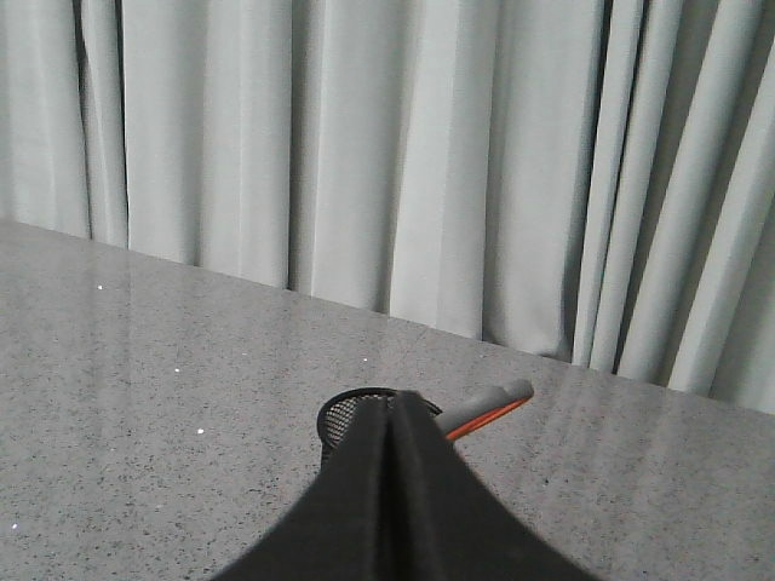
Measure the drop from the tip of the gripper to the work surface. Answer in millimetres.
240 millimetres.
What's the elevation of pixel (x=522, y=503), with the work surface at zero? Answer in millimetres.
0 millimetres.
